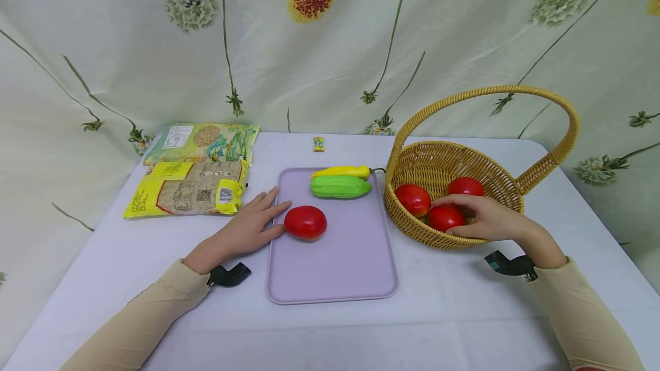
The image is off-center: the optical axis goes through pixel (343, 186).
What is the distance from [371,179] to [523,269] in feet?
1.032

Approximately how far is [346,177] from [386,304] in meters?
0.264

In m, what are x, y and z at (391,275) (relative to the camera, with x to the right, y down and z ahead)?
(0.083, 0.170, 0.429)

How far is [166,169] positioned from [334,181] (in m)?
0.336

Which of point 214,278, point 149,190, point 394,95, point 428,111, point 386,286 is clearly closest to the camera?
point 428,111

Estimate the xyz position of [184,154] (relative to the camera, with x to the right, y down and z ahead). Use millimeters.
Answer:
(-350, -77, 551)

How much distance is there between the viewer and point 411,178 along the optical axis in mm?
571

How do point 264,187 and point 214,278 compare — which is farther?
point 264,187

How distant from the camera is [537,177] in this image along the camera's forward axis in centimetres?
42.4

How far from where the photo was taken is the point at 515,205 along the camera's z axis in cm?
46.1

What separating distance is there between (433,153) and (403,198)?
168 mm

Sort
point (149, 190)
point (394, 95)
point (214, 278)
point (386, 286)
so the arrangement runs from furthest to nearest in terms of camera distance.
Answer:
1. point (394, 95)
2. point (149, 190)
3. point (386, 286)
4. point (214, 278)

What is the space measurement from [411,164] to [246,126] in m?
0.413

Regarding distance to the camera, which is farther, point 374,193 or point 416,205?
point 374,193

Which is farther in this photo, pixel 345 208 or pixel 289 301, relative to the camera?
pixel 345 208

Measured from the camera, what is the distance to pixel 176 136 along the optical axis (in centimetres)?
57.6

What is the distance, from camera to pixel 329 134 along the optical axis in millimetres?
661

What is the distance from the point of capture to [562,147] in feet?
1.207

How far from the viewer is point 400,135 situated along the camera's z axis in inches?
14.70

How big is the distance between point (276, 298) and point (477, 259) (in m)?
0.364

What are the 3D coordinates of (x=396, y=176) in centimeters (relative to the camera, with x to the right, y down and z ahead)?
(12.0, -2.3, 56.0)

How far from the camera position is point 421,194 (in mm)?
470

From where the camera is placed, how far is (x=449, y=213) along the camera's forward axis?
440 millimetres
